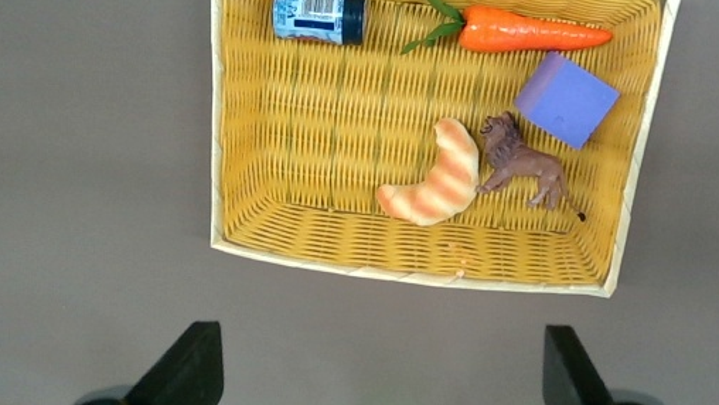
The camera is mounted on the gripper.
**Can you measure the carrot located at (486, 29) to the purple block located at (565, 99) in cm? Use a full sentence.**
The carrot located at (486, 29) and the purple block located at (565, 99) are 9.3 centimetres apart.

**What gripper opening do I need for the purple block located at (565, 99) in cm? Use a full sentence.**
Measured across, the purple block located at (565, 99) comes to 7.3 centimetres.

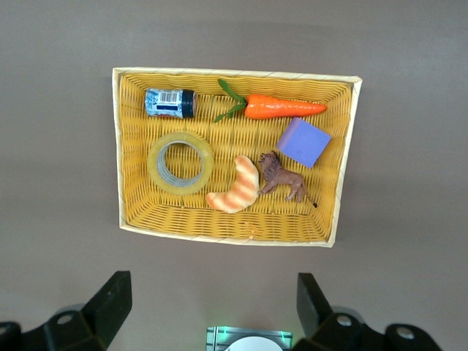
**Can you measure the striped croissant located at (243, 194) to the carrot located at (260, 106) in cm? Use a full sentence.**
The striped croissant located at (243, 194) and the carrot located at (260, 106) are 15.4 centimetres apart.

